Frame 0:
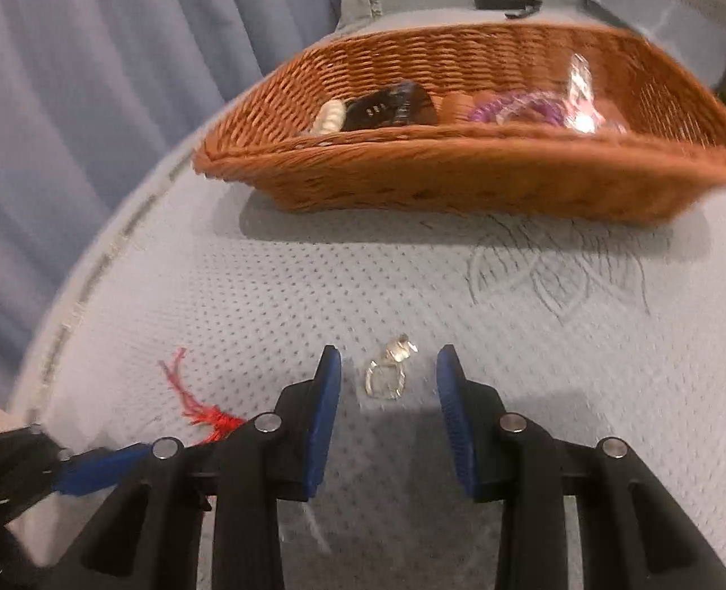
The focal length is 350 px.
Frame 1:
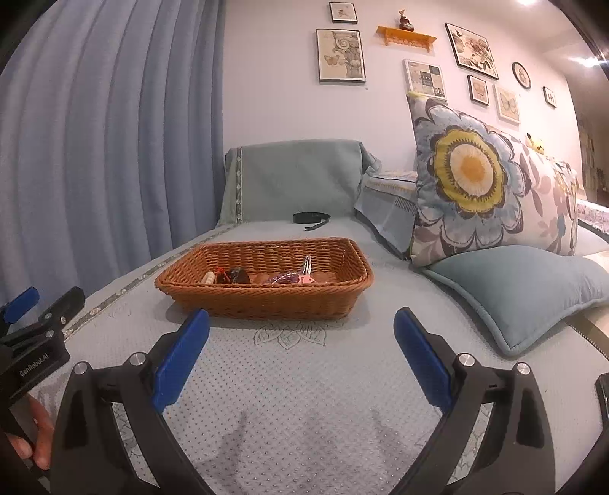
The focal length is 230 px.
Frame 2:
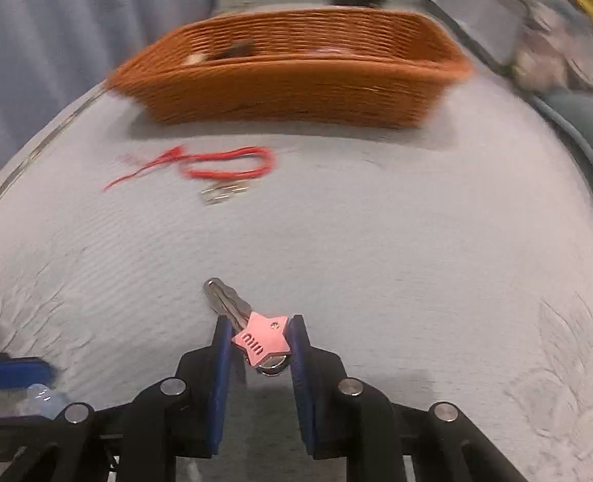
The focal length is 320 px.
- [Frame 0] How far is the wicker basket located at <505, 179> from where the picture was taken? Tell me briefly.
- I'd say 12.9 cm.
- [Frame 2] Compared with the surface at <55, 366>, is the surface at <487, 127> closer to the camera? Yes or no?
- No.
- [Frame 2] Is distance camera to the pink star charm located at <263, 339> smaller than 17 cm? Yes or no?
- Yes.
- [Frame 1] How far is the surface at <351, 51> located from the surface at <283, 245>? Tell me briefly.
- I get 150.3 cm.
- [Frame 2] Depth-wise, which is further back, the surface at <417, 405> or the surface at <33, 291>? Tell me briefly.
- The surface at <33, 291> sits farther back.
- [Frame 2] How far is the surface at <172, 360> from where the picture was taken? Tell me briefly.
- About 12.4 cm from the camera.
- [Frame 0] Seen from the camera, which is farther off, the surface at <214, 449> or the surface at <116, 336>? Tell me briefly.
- The surface at <116, 336> is deeper.
